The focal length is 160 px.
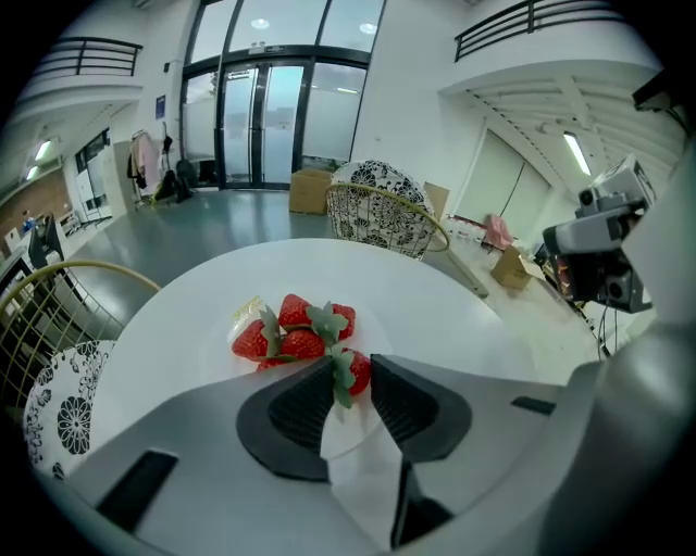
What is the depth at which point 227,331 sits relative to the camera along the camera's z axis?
123mm

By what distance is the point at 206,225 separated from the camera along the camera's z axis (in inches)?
67.30

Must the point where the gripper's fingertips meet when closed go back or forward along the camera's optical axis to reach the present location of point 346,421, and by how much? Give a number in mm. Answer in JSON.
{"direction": "back", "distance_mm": 23}

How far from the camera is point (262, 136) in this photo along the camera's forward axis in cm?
219.3

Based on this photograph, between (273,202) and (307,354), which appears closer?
(307,354)

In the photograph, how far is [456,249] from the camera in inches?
101.90

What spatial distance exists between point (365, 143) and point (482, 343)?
3188mm

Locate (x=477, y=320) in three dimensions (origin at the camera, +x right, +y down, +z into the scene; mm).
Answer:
(179, 63, 192)

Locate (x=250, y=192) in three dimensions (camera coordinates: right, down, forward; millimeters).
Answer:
(-1926, -1626, 2722)

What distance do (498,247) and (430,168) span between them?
2.41 meters

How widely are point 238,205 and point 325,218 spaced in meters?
1.47

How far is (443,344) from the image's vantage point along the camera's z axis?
0.512 ft

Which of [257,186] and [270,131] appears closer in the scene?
[270,131]

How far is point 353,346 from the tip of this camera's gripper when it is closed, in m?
0.03

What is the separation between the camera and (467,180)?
2.72 meters

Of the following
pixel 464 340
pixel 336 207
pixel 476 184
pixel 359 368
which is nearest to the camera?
pixel 359 368

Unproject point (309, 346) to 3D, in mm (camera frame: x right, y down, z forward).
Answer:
(-27, 47, 102)

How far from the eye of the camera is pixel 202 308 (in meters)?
0.14

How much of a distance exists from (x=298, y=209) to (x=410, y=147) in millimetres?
2234

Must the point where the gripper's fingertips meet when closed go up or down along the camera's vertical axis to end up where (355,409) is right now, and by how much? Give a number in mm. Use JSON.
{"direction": "down", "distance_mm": 38}

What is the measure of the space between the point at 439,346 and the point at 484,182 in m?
4.45

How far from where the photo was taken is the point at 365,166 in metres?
0.39

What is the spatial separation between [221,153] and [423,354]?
4.04m

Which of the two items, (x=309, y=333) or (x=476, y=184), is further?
(x=476, y=184)

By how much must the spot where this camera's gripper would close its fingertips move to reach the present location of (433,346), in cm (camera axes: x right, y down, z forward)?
(7.9, 2.1, 4.3)

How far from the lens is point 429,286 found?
235mm

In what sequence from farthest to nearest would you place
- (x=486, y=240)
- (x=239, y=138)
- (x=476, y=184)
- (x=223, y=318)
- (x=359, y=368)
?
(x=486, y=240) → (x=476, y=184) → (x=239, y=138) → (x=223, y=318) → (x=359, y=368)
